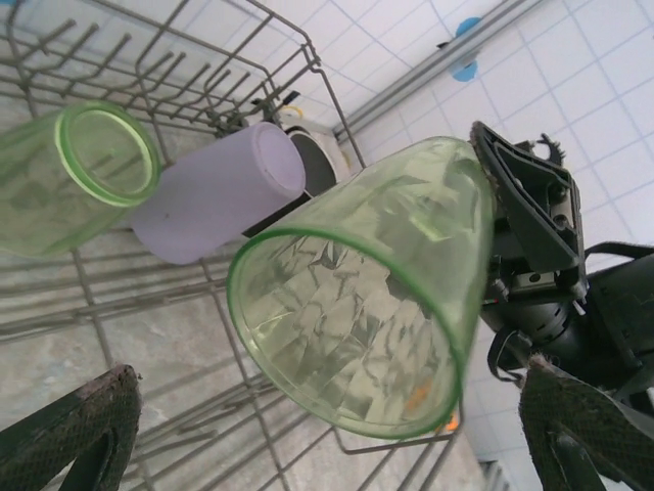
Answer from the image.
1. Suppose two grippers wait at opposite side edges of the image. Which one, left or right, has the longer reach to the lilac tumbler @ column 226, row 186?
right
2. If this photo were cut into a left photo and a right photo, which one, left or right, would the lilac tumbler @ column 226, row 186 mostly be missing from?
right
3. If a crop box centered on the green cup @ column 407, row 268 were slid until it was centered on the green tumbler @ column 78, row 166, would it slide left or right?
left
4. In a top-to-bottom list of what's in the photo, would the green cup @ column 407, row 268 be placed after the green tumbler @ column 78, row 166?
yes
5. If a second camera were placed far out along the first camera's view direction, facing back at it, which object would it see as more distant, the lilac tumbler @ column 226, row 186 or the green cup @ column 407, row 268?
the green cup
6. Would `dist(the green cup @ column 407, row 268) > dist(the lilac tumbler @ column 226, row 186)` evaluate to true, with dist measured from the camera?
no
